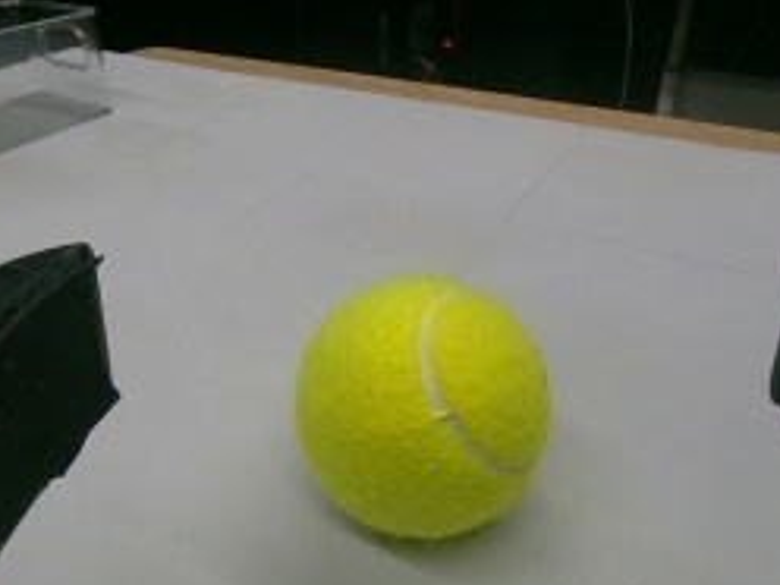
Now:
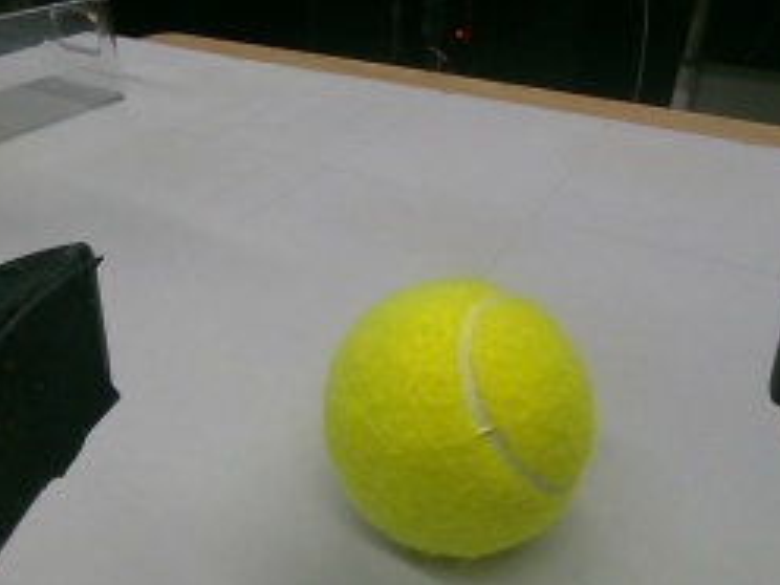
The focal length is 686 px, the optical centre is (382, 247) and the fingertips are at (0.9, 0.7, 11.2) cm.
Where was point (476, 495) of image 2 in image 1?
[436, 476]
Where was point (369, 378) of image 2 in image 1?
[336, 369]
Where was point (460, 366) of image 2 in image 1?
[420, 355]
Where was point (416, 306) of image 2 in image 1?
[381, 300]
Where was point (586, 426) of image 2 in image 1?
[542, 411]
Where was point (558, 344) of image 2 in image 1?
[515, 335]
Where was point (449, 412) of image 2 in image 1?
[409, 398]
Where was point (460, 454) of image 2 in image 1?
[420, 437]
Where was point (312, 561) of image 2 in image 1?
[287, 546]
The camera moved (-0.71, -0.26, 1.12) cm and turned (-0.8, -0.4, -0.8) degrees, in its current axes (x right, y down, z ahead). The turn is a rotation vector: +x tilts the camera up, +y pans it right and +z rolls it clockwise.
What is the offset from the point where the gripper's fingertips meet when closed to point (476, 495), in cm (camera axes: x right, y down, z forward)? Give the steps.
Match in image 1: (436, 476)
Lens distortion: small
Without the rotation = (436, 476) rotated by (0.8, 0.4, 0.8) degrees = (437, 466)
Disparity in x = 437 − 476 = -39 px
Pixels from centre = 437 − 382 = 55 px
Depth = (focal length × move right − pixels from centre × move ahead) ÷ disparity = (686 × (-0.71) − 55 × 1.12) ÷ (-39) = (-487.06 − 61.6) ÷ (-39) = -548.66 ÷ (-39) = 14.1 cm
Right of the camera = (x − centre x) × depth ÷ focal length = (476 − 382) × 14.1 ÷ 686 = 1.9 cm
Down from the camera = (y − centre y) × depth ÷ focal length = (495 − 247) × 14.1 ÷ 686 = 5.1 cm
Offset = (right, down, depth) − fingertips = (1.9, 5.1, 14.1) − (0.9, 0.7, 11.2) = (1.0, 4.4, 2.9) cm
If I closed now, would that point be between the fingertips? no
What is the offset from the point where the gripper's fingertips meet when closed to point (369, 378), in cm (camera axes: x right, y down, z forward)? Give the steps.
Match in image 1: (336, 369)
Lens distortion: small
Without the rotation = (336, 369) rotated by (0.8, 0.4, 0.8) degrees = (339, 358)
Disparity in x = 339 − 369 = -30 px
Pixels from centre = 339 − 382 = -43 px
Depth = (focal length × move right − pixels from centre × move ahead) ÷ disparity = (686 × (-0.71) − (-43) × 1.12) ÷ (-30) = (-487.06 − (-48.16)) ÷ (-30) = -438.9 ÷ (-30) = 14.6 cm
Right of the camera = (x − centre x) × depth ÷ focal length = (369 − 382) × 14.6 ÷ 686 = -0.3 cm
Down from the camera = (y − centre y) × depth ÷ focal length = (378 − 247) × 14.6 ÷ 686 = 2.8 cm
Offset = (right, down, depth) − fingertips = (-0.3, 2.8, 14.6) − (0.9, 0.7, 11.2) = (-1.2, 2.1, 3.4) cm
If I closed now, would that point be between the fingertips? no
